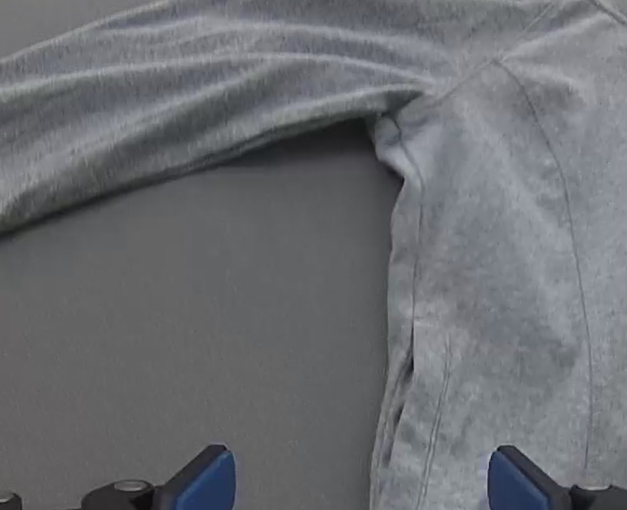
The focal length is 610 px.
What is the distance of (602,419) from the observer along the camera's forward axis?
0.216 m

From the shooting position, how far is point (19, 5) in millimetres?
355

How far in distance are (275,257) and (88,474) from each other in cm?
12.4

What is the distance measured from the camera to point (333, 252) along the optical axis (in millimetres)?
277

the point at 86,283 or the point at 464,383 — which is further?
the point at 86,283

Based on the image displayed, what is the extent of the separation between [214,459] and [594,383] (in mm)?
167

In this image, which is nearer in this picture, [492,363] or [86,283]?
[492,363]

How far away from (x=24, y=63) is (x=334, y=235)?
0.718ft

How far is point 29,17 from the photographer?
0.349m

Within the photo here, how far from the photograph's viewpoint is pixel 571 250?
0.829 ft

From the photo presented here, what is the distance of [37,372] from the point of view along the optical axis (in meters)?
0.244

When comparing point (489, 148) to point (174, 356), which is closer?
point (174, 356)

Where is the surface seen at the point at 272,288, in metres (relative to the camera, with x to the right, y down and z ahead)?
(-0.018, 0.015, 0.267)

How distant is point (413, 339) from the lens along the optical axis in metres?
0.246

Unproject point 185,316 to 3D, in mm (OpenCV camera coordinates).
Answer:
(-55, 26, 259)

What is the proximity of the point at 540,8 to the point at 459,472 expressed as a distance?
11.44 inches

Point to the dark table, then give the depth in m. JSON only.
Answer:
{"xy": [52, 374], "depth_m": 0.244}

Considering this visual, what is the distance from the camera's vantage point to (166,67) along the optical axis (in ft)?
1.019
